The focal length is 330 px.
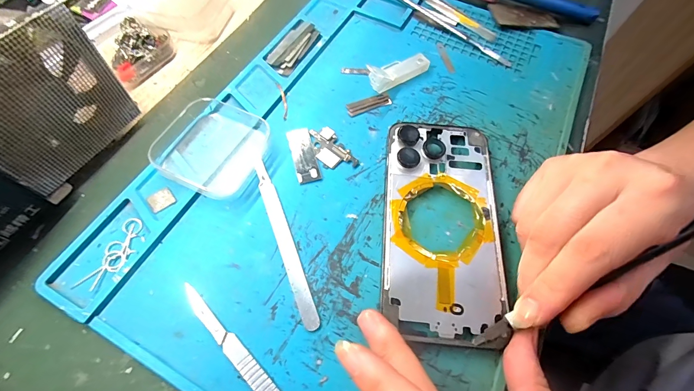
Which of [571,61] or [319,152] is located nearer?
[319,152]

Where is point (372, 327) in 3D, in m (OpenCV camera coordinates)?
(0.013, 0.068, 0.169)

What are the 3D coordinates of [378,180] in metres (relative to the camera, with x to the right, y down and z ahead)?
(0.022, -0.010, 0.224)

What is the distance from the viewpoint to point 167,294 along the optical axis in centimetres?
18.4

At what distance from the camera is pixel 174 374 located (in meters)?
0.165

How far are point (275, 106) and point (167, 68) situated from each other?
0.104 metres

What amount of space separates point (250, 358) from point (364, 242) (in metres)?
0.089

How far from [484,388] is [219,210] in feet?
0.593

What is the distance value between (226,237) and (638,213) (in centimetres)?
21.3

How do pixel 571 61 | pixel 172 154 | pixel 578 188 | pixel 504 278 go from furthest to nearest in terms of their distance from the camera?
1. pixel 571 61
2. pixel 172 154
3. pixel 504 278
4. pixel 578 188

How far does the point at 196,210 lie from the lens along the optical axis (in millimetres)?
207

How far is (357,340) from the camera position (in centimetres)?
17.7

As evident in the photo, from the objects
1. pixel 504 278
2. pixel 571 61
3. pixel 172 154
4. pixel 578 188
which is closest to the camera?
pixel 578 188

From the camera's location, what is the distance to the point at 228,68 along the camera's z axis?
0.270m

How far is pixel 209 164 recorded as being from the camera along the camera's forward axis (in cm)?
21.9

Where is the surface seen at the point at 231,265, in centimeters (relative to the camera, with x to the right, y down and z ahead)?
(-6.8, 4.1, 19.3)

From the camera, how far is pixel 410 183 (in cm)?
21.5

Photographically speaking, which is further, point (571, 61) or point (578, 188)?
point (571, 61)

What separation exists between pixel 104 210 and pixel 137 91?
4.18 inches

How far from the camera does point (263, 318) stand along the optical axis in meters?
0.180

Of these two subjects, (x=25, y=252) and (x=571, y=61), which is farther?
(x=571, y=61)

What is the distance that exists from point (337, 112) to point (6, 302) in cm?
22.9

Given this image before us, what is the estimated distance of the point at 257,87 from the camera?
0.837ft
